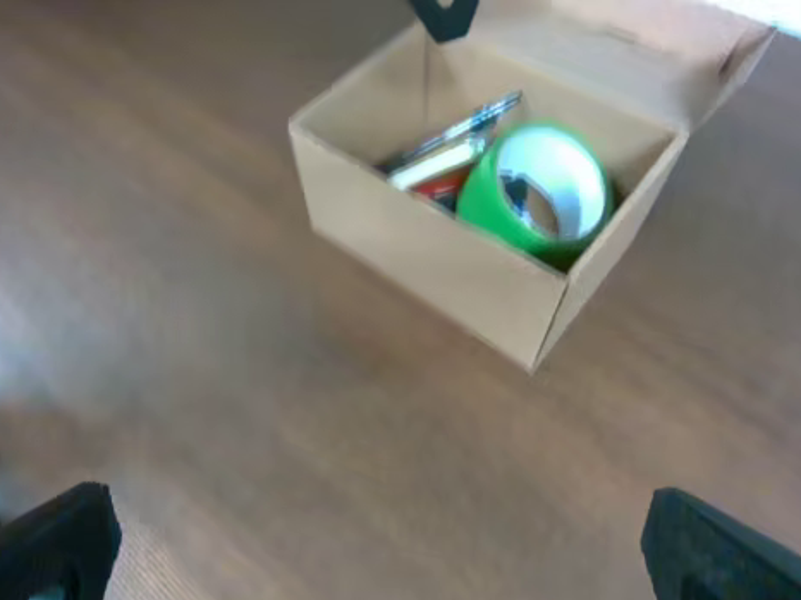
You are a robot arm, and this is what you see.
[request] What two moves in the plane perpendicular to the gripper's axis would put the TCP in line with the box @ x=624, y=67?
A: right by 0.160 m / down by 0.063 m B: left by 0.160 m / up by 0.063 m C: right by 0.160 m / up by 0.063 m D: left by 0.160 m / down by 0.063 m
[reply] C
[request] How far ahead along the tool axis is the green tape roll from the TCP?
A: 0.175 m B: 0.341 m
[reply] B
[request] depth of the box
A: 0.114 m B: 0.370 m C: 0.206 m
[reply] B
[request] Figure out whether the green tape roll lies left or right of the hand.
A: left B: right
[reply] B
